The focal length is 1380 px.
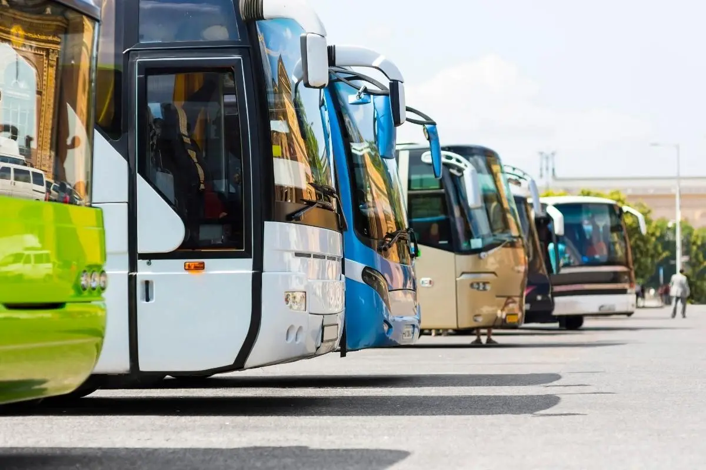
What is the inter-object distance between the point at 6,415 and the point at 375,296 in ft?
12.9

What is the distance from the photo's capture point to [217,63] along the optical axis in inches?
389

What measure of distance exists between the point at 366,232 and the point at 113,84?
406cm

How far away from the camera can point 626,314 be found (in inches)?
1258

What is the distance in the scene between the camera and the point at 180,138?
9938 millimetres

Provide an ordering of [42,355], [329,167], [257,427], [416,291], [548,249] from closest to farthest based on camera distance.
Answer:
[42,355] < [257,427] < [329,167] < [416,291] < [548,249]

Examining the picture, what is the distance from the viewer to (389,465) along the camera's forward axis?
277 inches

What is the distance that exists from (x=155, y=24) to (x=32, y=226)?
379cm

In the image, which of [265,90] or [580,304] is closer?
[265,90]

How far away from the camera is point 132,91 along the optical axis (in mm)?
10008

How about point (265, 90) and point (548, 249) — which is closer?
point (265, 90)

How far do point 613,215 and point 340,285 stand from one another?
23.4 metres

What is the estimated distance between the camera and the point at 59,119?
23.3 ft

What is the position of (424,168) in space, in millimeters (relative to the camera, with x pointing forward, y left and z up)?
(21828, -1130, 1047)

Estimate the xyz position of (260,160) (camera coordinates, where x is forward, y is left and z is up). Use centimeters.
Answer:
(977, 66, 53)

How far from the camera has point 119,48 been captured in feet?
33.0

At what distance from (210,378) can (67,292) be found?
29.3 feet

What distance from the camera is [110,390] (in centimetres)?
1352

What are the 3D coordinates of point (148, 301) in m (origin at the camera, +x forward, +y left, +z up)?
(9.73, 1.44, -0.47)

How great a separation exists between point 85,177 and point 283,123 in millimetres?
2979

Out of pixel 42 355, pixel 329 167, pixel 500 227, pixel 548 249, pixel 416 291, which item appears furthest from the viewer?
pixel 548 249

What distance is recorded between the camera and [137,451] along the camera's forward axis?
7805 millimetres

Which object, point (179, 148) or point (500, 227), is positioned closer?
point (179, 148)
